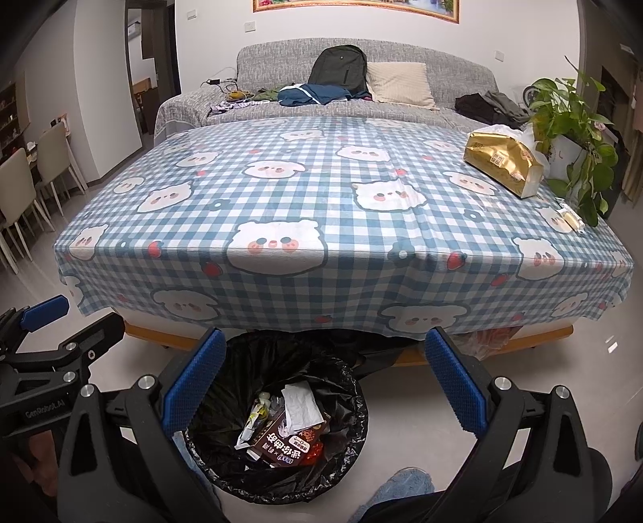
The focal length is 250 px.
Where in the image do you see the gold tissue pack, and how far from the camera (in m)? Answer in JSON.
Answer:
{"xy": [502, 165], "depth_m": 0.354}

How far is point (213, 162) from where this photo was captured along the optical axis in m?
0.411

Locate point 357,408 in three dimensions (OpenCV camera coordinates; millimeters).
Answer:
(41, 205, 302)

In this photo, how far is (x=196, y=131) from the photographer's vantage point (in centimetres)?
63.3

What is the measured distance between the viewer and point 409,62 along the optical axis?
1.196 meters

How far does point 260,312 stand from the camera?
12.19 inches

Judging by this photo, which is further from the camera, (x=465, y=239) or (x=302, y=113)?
(x=302, y=113)

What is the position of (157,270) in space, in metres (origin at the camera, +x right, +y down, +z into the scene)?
(-0.215, 0.010, 0.261)

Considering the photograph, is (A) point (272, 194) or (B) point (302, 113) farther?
(B) point (302, 113)

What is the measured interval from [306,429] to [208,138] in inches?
28.64

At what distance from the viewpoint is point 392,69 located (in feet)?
3.883

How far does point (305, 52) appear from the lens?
1.236m

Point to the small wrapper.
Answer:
(570, 217)

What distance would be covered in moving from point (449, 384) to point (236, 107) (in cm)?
149.9

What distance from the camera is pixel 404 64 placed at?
118.2 cm

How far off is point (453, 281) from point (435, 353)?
0.184 m

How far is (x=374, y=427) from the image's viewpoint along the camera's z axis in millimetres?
489

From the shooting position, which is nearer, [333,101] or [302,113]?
[302,113]

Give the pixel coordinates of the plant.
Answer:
[570, 117]

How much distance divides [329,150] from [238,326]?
34.6 cm
